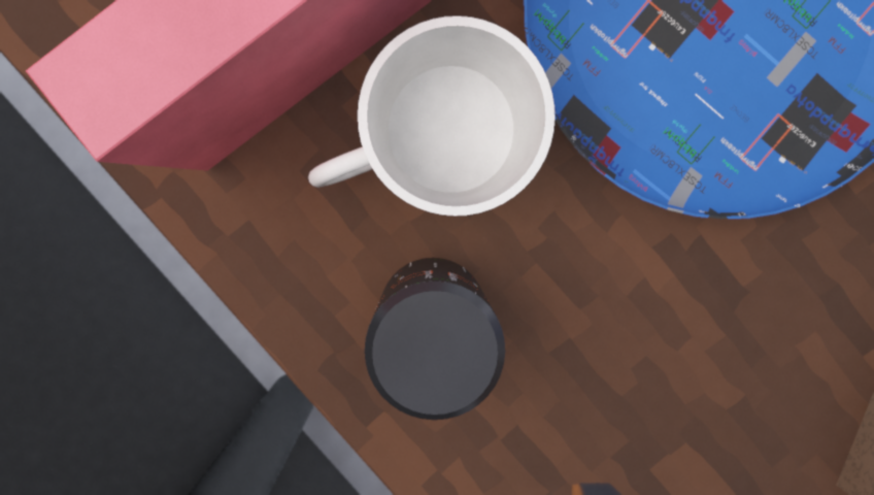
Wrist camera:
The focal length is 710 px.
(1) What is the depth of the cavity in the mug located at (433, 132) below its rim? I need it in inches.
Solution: Around 3.0in.
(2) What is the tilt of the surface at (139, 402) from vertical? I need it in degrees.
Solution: Around 0°.
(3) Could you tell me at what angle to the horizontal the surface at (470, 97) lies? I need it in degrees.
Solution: Around 0°.
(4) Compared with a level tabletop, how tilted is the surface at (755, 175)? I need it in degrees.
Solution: Around 21°.
